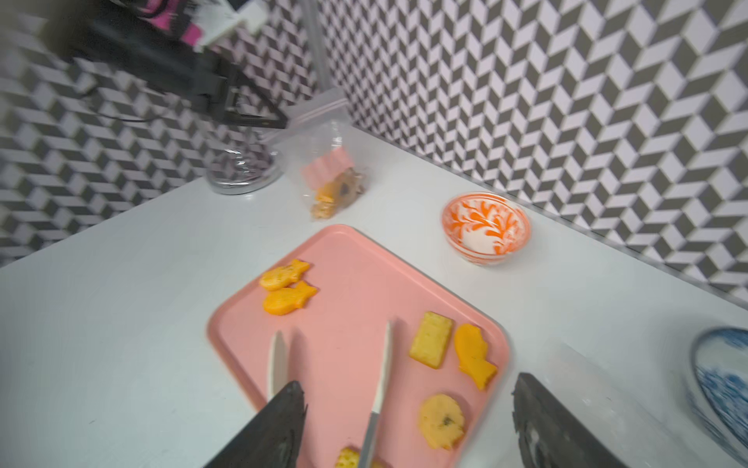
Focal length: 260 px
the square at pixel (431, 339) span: 5.6 centimeters
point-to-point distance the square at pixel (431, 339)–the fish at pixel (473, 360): 4.8 centimeters
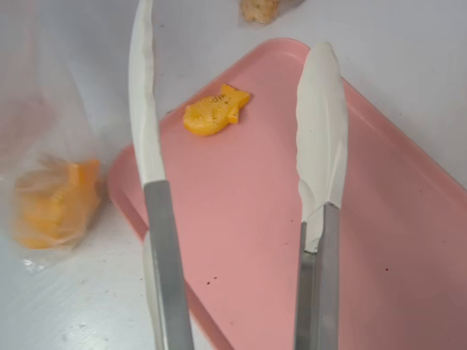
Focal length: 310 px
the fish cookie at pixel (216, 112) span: 6.8 centimeters
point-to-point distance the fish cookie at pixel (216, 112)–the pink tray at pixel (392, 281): 19.6 centimeters
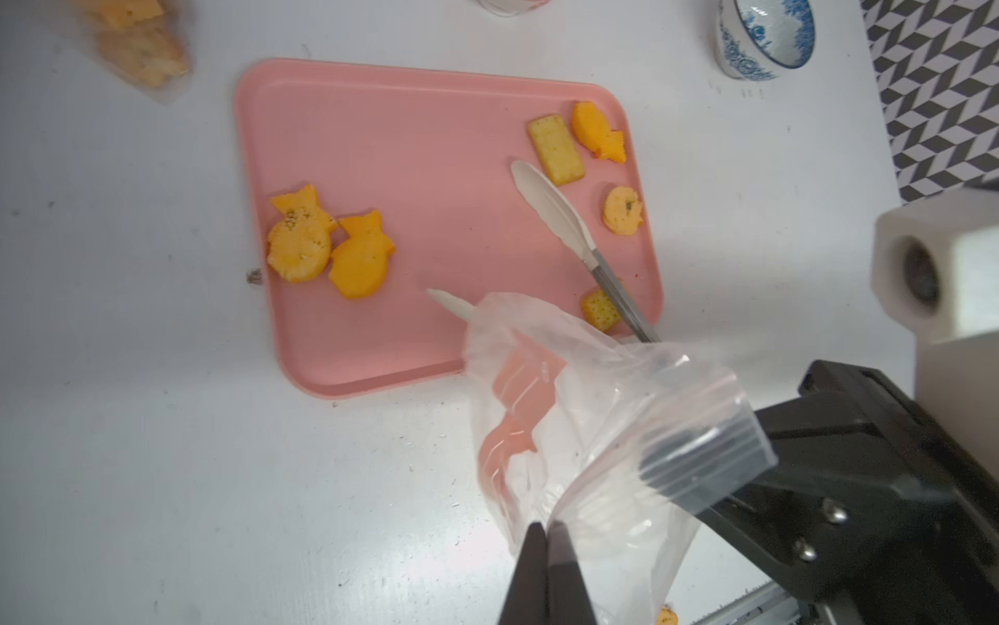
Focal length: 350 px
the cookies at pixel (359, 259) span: 6.4 centimeters
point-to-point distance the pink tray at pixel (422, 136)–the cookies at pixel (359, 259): 11.7 centimeters
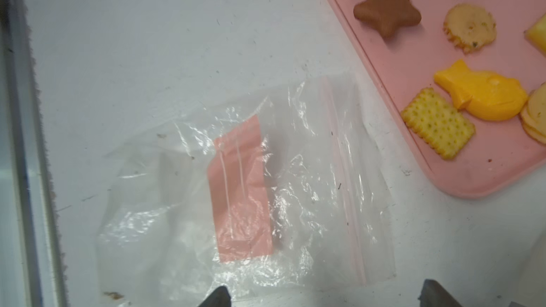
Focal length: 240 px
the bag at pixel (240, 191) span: 20.2 centimeters
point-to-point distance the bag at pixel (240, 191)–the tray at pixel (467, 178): 16.5 centimeters
